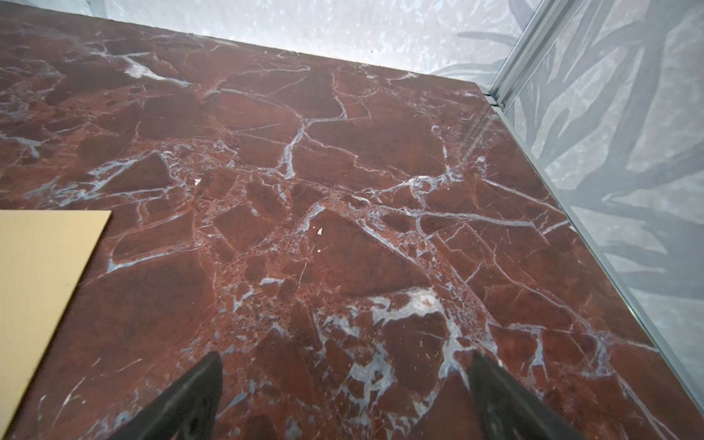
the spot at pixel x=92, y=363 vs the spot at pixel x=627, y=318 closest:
The spot at pixel x=92, y=363
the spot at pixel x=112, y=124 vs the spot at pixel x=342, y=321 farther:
The spot at pixel x=112, y=124
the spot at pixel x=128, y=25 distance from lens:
31 cm
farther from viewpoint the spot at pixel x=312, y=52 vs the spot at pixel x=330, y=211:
The spot at pixel x=312, y=52
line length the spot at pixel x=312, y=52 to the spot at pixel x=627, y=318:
46 cm
